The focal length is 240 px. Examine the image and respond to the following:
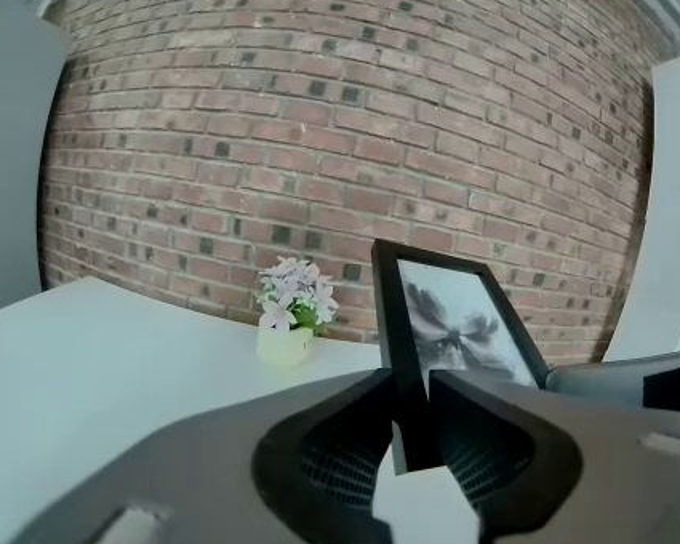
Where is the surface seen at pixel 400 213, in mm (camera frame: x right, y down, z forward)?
(136, -135, 533)

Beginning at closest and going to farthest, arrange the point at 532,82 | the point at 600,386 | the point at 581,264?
the point at 600,386 → the point at 532,82 → the point at 581,264

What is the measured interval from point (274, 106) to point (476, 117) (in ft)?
1.58

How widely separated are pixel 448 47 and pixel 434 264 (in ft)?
2.08

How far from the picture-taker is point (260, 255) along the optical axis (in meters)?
0.59

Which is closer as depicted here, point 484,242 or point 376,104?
point 376,104

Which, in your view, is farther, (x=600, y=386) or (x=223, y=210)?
(x=223, y=210)

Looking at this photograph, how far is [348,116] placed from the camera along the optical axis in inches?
19.23

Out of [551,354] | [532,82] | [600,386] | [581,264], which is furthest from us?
[551,354]

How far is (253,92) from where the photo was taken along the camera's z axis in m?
0.49

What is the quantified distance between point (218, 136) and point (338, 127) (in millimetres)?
288

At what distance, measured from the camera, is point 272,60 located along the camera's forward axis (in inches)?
18.44

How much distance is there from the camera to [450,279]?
15.0 cm

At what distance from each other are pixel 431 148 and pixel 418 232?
205mm

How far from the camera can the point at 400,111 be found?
0.47 meters

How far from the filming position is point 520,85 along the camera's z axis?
0.41 metres

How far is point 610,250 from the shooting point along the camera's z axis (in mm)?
486

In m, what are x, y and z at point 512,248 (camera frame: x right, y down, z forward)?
(0.449, -0.058, 0.525)

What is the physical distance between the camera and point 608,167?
0.42 meters

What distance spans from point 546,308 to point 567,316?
11.2cm

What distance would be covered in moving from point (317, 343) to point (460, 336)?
0.48 m

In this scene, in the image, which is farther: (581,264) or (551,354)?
(551,354)

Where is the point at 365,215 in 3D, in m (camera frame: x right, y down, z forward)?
(0.055, -0.129, 0.541)
